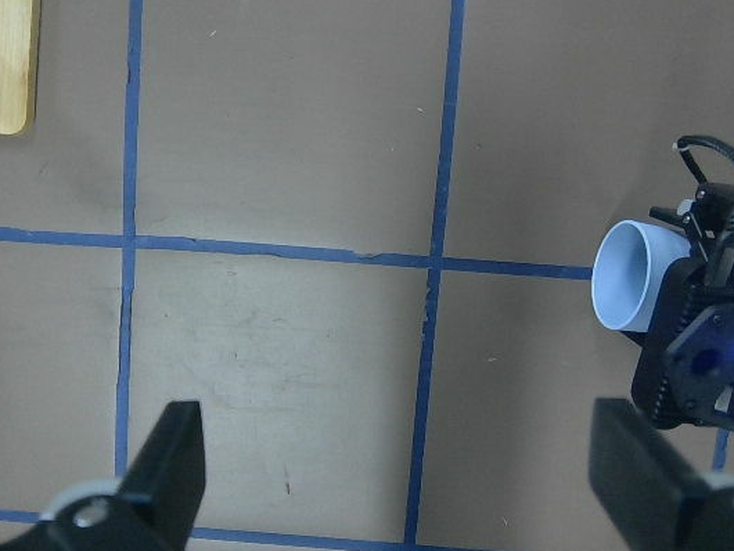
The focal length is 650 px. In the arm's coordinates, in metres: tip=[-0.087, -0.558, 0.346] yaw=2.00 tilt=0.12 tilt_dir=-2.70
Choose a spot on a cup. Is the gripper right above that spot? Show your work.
Cup: at (634, 255)
Spot straight below the gripper: (375, 269)
Error right in the image ≈ 0.188 m
Error up in the image ≈ 0.011 m
Image right, in the arm's axes = (cos(yaw), sin(yaw)) = (cos(2.00), sin(2.00)) = (-0.416, 0.909)
Image up, in the arm's axes = (-sin(yaw), cos(yaw)) = (-0.909, -0.416)
Move = error right × image right + error up × image up = 0.188 × (-0.416, 0.909) + 0.011 × (-0.909, -0.416) = (-0.088, 0.166) m
Goal = tip + move = (-0.087, -0.558) + (-0.088, 0.166) = (-0.175, -0.392) m
Length of the move = √((-0.088)² + 0.166²) = 0.188 m
Lined up (within 0.02 m)? 0.188 ≥ 0.02, so no
